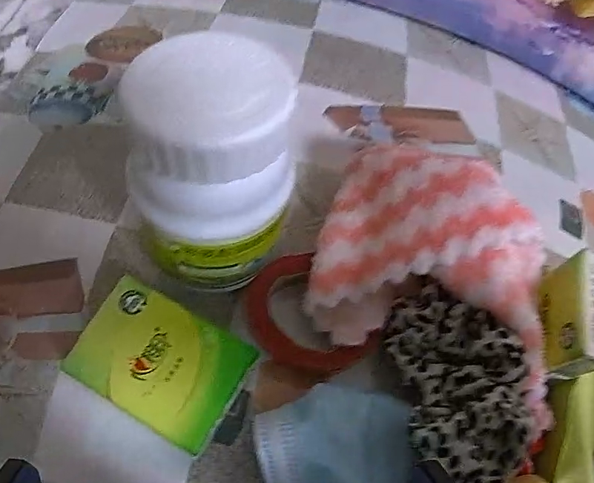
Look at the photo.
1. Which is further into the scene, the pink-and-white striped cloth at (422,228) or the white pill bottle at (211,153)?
The pink-and-white striped cloth is the farther one.
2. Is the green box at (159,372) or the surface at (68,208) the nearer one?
That would be the green box at (159,372).
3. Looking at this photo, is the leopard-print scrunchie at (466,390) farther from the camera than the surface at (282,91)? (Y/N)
Y
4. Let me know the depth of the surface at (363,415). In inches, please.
That's 6.3 in.
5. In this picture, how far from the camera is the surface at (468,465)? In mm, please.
It's 136 mm away.
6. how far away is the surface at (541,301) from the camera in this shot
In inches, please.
Roughly 7.4 in from the viewpoint.
